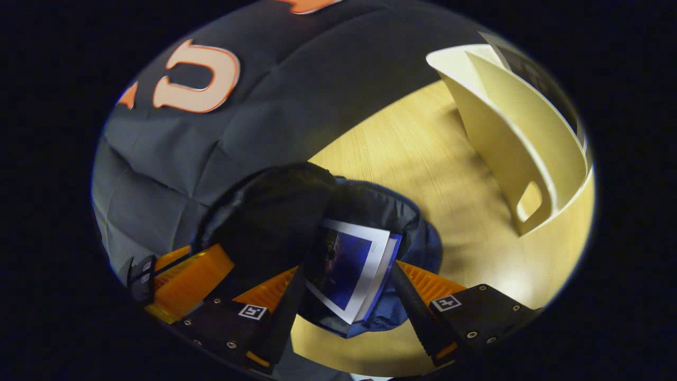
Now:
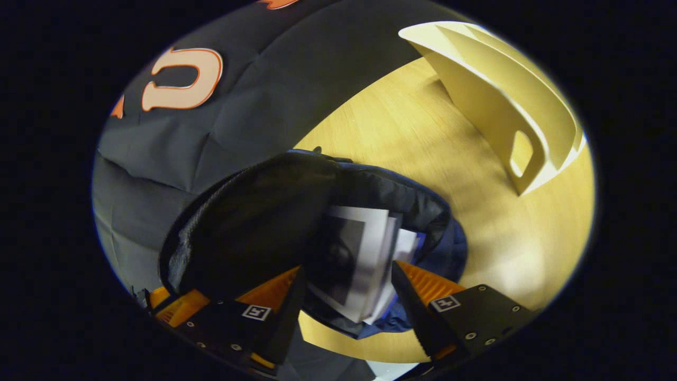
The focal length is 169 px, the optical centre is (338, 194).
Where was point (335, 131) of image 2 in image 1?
[345, 153]
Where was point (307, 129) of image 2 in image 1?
[316, 150]
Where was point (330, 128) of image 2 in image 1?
[340, 150]
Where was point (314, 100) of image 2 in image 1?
[327, 123]
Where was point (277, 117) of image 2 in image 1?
[291, 136]
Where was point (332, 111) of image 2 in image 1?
[342, 135]
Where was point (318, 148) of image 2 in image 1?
[326, 169]
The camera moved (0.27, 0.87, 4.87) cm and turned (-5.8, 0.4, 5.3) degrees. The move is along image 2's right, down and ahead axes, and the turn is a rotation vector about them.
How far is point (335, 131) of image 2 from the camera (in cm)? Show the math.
Match in image 1: (345, 153)
Lens distortion: too large to triangulate
Estimated depth ≈ 40.0 cm
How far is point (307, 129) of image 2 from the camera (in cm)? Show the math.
Match in image 1: (316, 150)
Lens distortion: too large to triangulate
Estimated depth ≈ 45.8 cm
